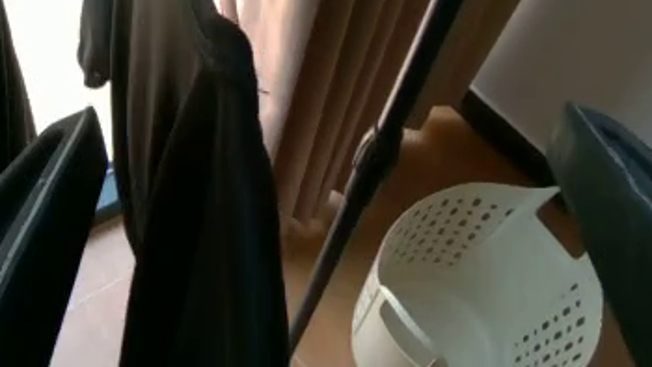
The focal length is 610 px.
Input: distance camera the point at [364, 326]
Answer in cm.
Output: 113 cm.
Input: What's the depth to the point at [101, 276]? Answer in cm.
Output: Maybe 126 cm.
Input: Where along the depth axis is the point at [494, 237], counting from the camera? Answer in cm.
Output: I'd estimate 127 cm.
Input: So is the point at [464, 265] further from the camera than 310 cm, would you say?
Output: No
